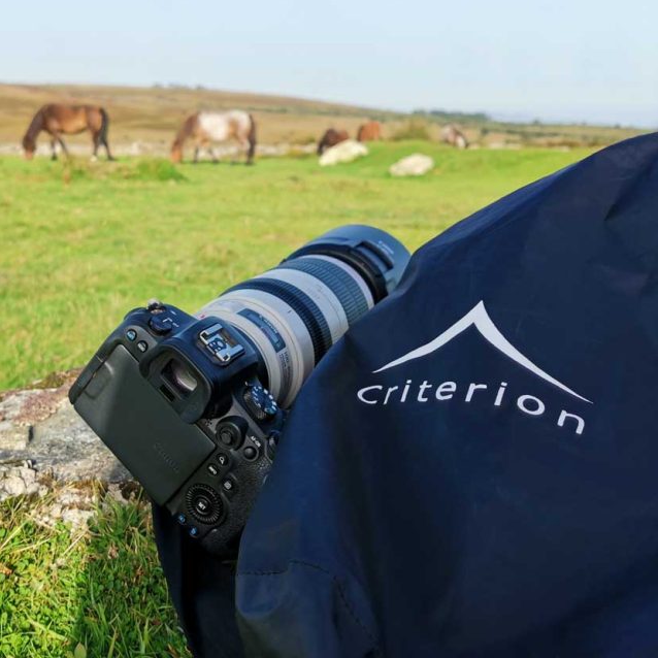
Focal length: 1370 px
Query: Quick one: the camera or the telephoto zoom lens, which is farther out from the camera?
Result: the telephoto zoom lens
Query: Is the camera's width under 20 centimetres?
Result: yes
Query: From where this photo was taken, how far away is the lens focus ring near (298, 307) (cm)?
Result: 98.5 centimetres
